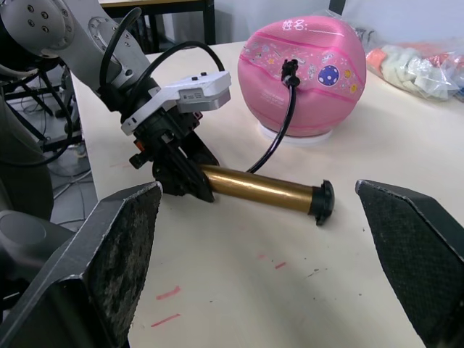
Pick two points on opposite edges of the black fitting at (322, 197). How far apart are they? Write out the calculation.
Actual span ≈ 4.7 cm
Edges: (318, 225), (326, 180)
Apparent span = √((326 - 318)² + (225 - 180)²) = 46 px
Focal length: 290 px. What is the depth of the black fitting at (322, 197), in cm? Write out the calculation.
Depth = focal length × actual span / apparent span = 290 × 4.7 / 46 = 29.6 cm
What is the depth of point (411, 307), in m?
0.073
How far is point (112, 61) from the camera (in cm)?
25.4
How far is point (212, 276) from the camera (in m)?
0.242
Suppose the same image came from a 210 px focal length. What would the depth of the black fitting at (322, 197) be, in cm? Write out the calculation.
Depth = focal length × actual span / apparent span = 210 × 4.7 / 46 = 21.5 cm
